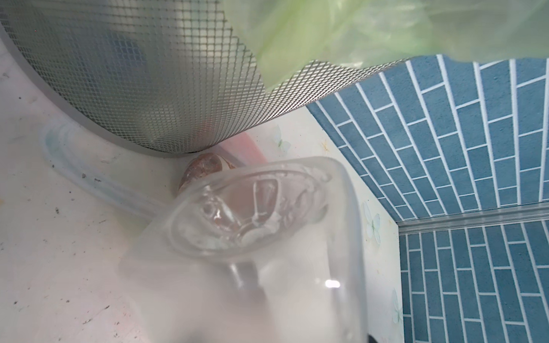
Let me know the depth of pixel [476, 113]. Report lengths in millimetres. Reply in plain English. The distance between the lens and pixel [476, 113] is 479mm.
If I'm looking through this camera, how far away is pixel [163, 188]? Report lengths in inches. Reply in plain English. Along the camera's viewing axis, pixel [163, 188] is 9.5in out.
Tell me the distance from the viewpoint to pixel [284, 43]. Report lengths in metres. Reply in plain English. The distance from the camera to pixel [284, 43] is 0.095m.
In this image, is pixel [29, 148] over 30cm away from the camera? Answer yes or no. No.
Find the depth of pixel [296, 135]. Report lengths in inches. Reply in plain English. From the lens, pixel [296, 135] is about 17.6in away.
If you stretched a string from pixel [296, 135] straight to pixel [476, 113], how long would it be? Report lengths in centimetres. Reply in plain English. Between pixel [296, 135] and pixel [476, 113], the distance is 33.9cm.
